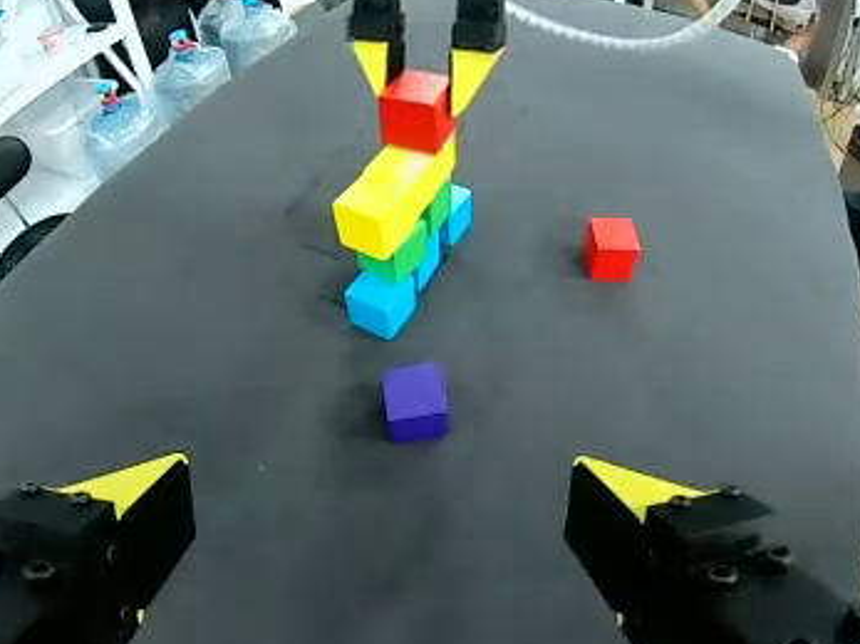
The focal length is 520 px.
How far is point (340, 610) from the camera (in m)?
0.211
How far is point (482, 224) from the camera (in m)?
0.374
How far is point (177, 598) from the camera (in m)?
0.217
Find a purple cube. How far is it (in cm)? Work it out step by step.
Location: (412, 387)
Edge pixels: (412, 366), (419, 440)
Span in pixels = sqrt((419 - 412)^2 + (440 - 366)^2) = 74 px
Real span: about 4.0 cm
Distance = focal length * real span / span in pixels = 520 * 4.0 / 74 = 28.1 cm
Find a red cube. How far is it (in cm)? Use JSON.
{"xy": [610, 236], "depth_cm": 31.2}
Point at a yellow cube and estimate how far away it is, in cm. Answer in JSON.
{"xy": [380, 211], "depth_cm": 26.0}
